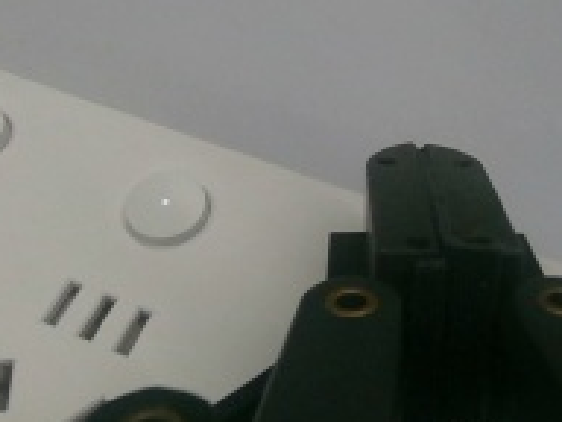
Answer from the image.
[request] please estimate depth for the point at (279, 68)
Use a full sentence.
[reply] The distance between the lens and the point at (279, 68) is 0.182 m.
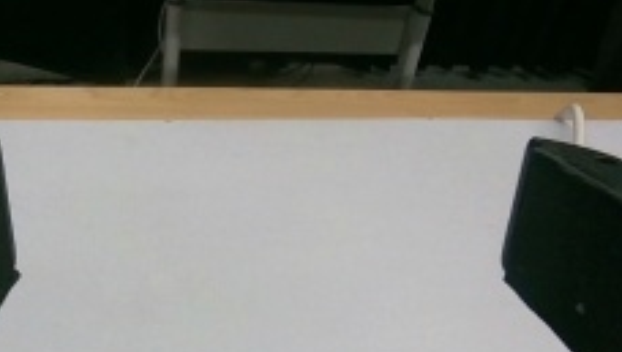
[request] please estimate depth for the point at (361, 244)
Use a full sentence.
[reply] The distance between the lens and the point at (361, 244) is 0.321 m.
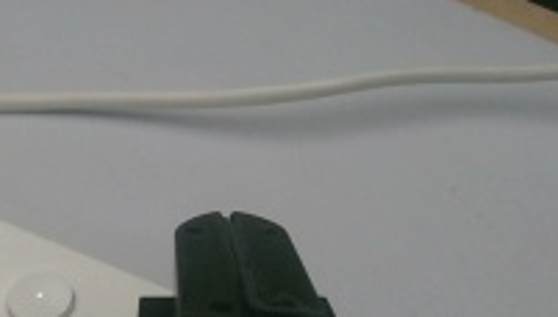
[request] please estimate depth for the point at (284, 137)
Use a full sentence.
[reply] The distance between the lens and the point at (284, 137) is 0.252 m.
